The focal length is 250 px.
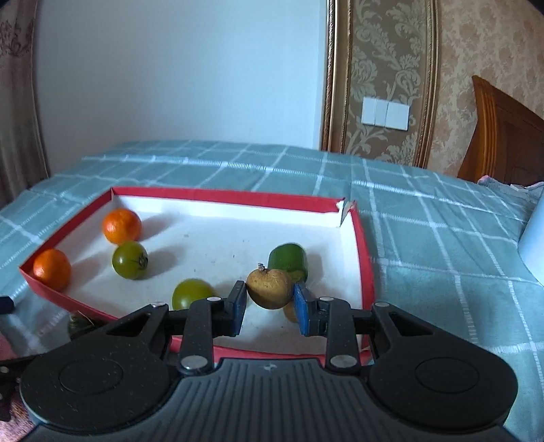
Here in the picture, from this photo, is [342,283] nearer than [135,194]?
Yes

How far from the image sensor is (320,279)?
21.9 centimetres

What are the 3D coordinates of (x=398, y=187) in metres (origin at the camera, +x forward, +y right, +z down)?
(0.413, 0.231, -0.071)

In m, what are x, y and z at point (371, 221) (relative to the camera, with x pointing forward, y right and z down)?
(0.311, 0.131, -0.007)

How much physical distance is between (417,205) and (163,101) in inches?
34.00

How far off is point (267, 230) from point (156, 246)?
0.403 ft

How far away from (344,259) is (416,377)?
0.199 metres

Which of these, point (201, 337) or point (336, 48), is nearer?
point (201, 337)

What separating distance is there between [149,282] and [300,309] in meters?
0.158

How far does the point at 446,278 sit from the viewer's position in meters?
0.217

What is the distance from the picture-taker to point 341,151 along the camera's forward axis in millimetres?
775

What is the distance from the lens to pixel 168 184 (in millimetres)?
400

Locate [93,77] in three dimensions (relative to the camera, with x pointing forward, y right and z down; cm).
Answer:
(69.6, -70.3, -59.6)

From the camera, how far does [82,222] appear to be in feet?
0.836

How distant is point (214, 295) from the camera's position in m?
0.169

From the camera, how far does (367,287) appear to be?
17.4 centimetres

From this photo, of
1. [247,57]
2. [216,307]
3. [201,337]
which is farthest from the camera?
[247,57]

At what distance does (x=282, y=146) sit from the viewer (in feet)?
1.909

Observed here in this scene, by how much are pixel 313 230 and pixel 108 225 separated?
22.6cm

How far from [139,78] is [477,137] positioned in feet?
4.271

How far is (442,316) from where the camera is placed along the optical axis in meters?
0.177

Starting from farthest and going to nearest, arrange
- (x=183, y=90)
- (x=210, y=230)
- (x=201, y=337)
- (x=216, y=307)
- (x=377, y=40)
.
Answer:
1. (x=183, y=90)
2. (x=377, y=40)
3. (x=210, y=230)
4. (x=216, y=307)
5. (x=201, y=337)

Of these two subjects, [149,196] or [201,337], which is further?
[149,196]
